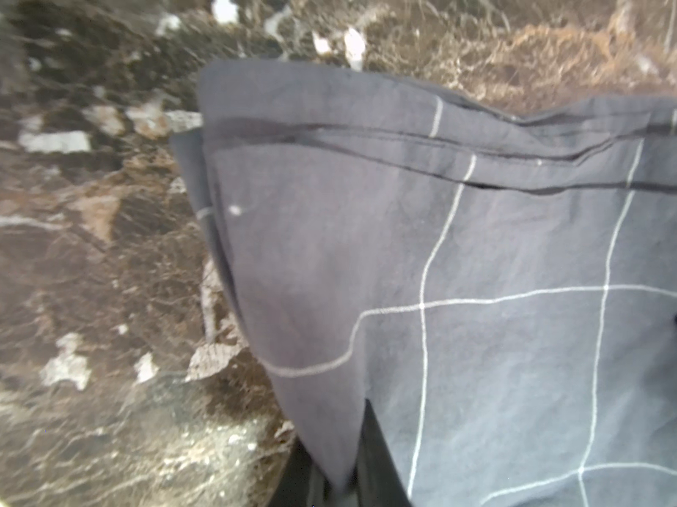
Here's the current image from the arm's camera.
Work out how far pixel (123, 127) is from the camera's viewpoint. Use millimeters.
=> About 92 mm from the camera.
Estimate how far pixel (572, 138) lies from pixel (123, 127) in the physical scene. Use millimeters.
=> About 178 mm apart.
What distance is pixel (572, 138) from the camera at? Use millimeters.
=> Roughly 127 mm.
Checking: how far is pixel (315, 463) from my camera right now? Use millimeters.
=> 66 mm, roughly.
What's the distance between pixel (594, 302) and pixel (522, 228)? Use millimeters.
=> Approximately 42 mm.
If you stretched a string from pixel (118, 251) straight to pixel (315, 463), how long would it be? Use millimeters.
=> Estimated: 87 mm.
